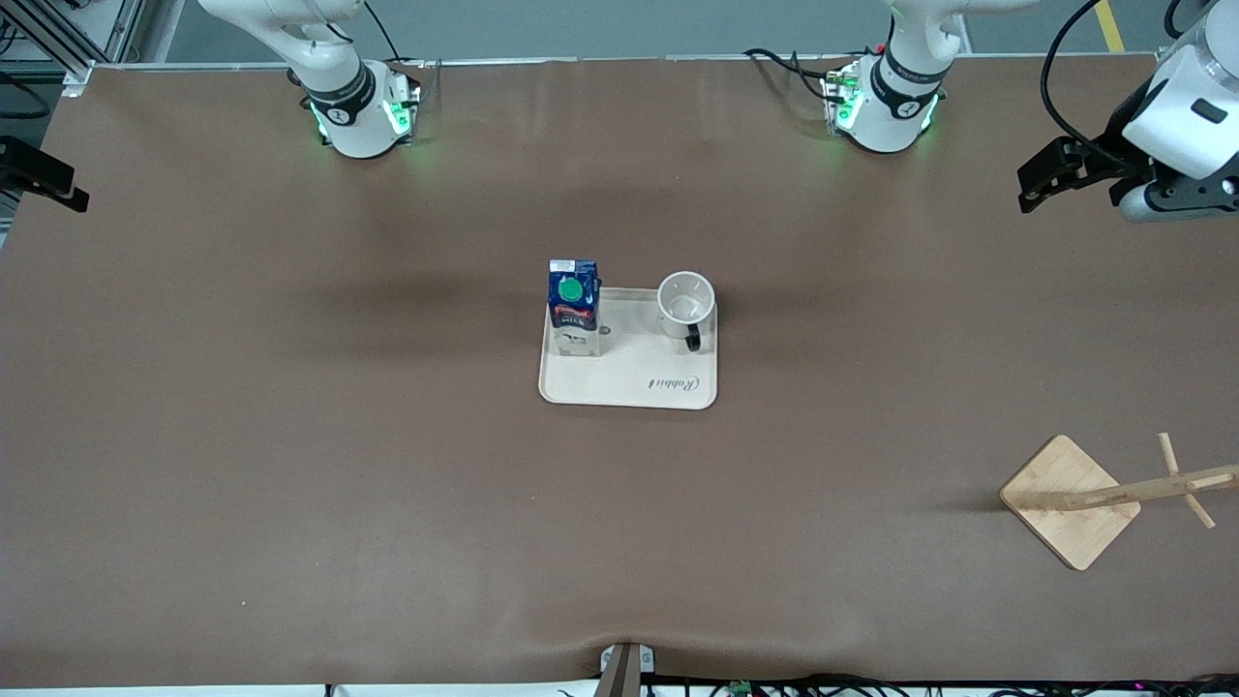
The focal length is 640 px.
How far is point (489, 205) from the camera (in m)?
1.24
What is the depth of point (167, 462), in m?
1.08
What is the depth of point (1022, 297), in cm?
115.4
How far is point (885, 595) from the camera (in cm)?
98.0
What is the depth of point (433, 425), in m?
1.09
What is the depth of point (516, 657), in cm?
95.4
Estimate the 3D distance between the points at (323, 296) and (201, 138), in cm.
47.3
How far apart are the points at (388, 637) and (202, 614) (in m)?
0.29
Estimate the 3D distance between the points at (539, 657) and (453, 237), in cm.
75.2
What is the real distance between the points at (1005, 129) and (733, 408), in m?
0.82
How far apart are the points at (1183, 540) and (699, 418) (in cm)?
77.2
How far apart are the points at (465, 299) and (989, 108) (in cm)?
112.3
